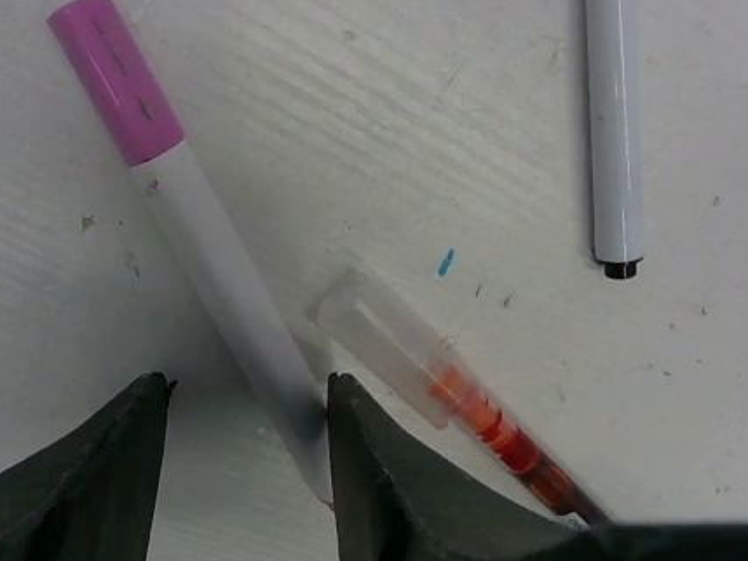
depth from camera for the pink-ended pen near (89,28)
(a) 469 mm (b) 241 mm (c) 124 mm (d) 912 mm

(c) 124 mm

